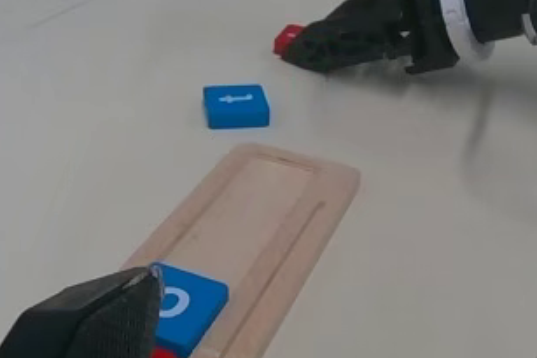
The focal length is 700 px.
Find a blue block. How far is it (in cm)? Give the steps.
Location: (238, 105)
Opposite edges: (205, 108), (268, 105)
Apparent span = sqrt((268 - 205)^2 + (108 - 105)^2) = 63 px
Real span ≈ 3.1 cm
Distance = focal length * real span / apparent span = 700 * 3.1 / 63 = 34.4 cm
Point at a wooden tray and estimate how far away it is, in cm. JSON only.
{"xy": [254, 227], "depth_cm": 27.5}
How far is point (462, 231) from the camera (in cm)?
29.0
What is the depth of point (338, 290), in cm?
25.3
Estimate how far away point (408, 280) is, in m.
0.26
